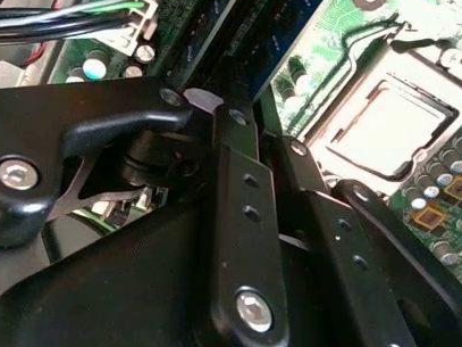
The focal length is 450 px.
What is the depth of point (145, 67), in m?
0.152
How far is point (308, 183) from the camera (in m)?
0.115
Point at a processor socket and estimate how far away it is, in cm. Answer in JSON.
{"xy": [402, 106], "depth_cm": 16.4}
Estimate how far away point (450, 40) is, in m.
0.155
